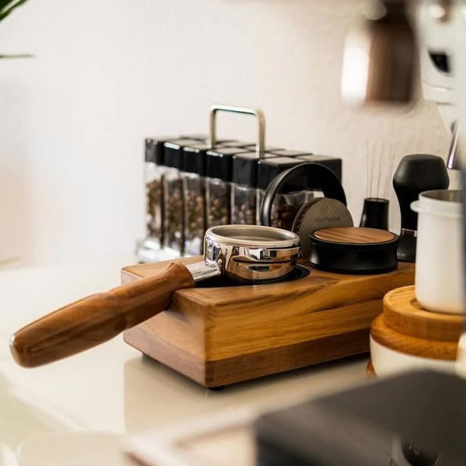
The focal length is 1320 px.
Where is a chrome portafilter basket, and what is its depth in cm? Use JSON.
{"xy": [247, 253], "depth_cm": 96.8}
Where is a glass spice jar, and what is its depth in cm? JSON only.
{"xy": [152, 199], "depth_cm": 134.5}
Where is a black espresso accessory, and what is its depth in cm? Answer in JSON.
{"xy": [409, 192], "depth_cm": 108.2}
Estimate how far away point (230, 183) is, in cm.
123.8
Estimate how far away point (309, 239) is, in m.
1.046
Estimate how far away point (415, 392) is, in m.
0.783
